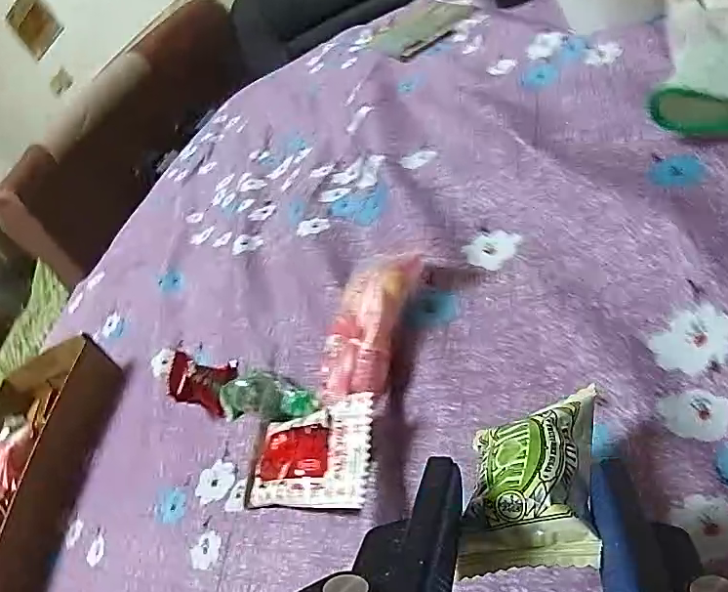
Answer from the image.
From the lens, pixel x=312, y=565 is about 193 mm away.
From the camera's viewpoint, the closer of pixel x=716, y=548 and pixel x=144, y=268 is pixel x=716, y=548.
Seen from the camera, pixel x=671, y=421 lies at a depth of 146 mm.
